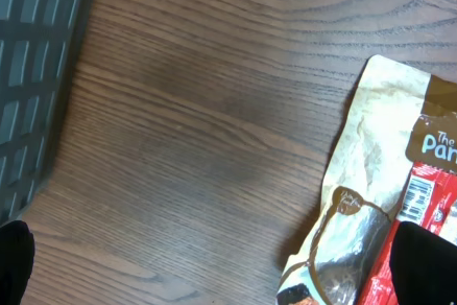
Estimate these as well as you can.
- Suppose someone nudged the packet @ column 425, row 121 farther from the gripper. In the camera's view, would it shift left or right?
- Right
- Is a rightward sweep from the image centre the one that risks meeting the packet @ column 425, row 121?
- Yes
